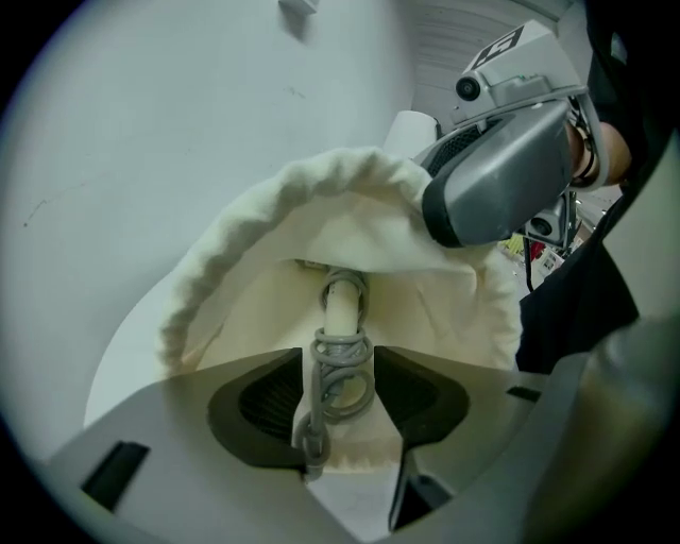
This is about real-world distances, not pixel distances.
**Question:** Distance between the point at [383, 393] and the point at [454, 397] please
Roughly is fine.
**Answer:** approximately 2 inches

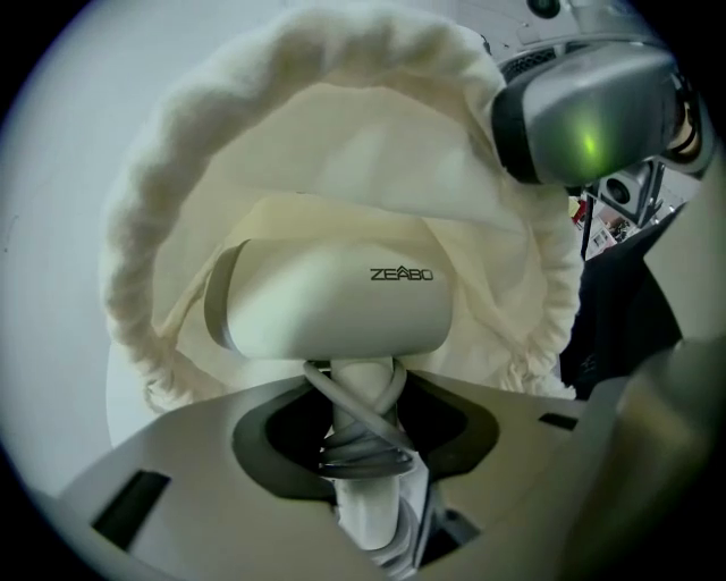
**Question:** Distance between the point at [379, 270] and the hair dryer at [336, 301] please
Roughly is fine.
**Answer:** approximately 1 inch

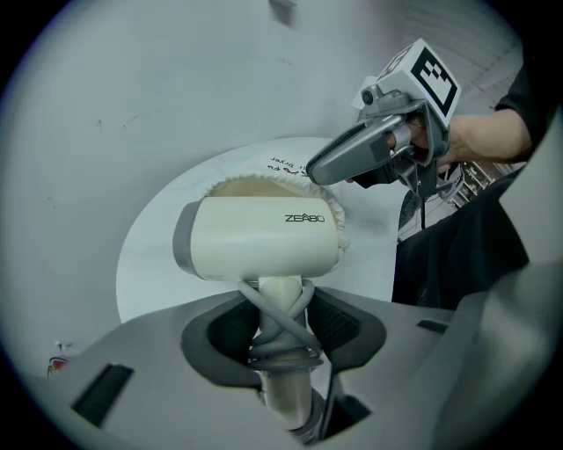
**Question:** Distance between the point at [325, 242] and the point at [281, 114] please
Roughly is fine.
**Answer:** approximately 23 inches

